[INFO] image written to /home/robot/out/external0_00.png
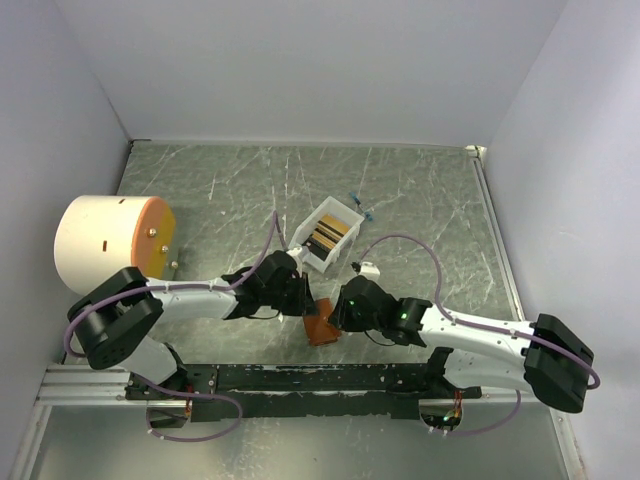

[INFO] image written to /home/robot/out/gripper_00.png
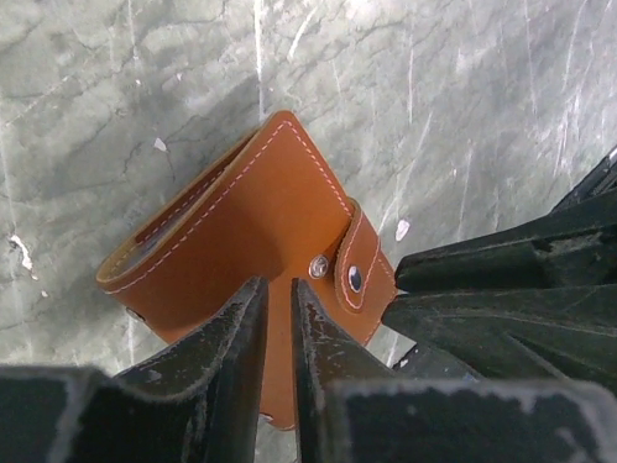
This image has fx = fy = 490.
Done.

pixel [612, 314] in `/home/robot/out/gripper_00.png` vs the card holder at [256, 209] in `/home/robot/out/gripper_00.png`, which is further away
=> the card holder at [256, 209] in `/home/robot/out/gripper_00.png`
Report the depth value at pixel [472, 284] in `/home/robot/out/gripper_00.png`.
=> ~16.4 centimetres
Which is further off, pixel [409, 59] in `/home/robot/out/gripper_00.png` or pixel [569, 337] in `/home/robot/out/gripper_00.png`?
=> pixel [409, 59] in `/home/robot/out/gripper_00.png`
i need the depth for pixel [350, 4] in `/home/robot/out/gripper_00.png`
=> ~17.5 centimetres
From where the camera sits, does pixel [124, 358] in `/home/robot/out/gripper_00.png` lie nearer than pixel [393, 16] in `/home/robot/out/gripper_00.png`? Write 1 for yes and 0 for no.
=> 1
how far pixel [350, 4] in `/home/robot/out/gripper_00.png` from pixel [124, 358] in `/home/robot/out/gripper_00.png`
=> ~14.6 centimetres
